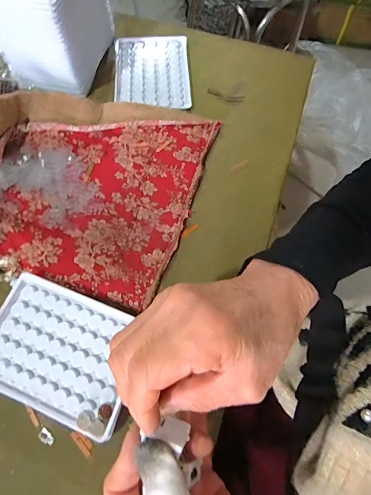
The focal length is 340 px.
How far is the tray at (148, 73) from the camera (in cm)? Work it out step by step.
Opposite edges: (115, 72), (189, 72)
Real size ≈ 9.7 cm
Size in the image = 189 − 115 = 74 px
Depth = focal length × real size ÷ size in the image = 340 × 9.7 ÷ 74 = 44.6 cm
